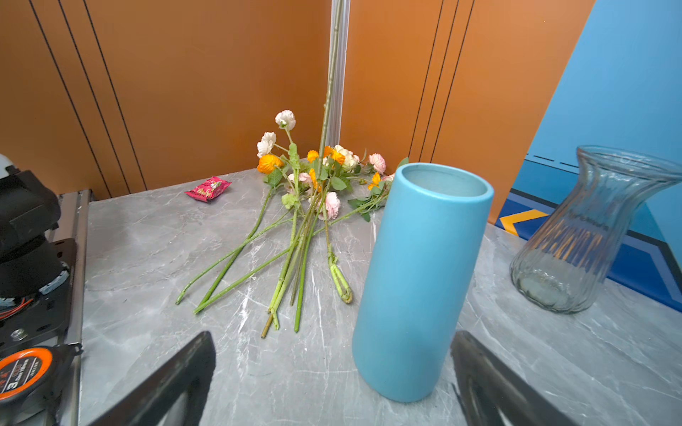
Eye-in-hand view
(1) Which one's nearer, the tall blue vase or the candy wrapper?
Solution: The tall blue vase.
